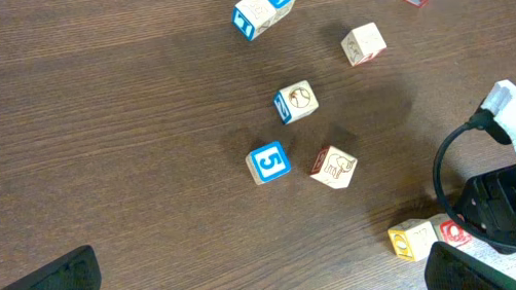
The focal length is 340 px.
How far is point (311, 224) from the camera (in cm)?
33.2
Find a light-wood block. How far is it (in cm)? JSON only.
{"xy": [413, 238], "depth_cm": 31.5}
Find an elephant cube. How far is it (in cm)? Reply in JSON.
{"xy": [333, 168], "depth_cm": 31.5}
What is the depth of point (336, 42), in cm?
37.9
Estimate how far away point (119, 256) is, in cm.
29.3
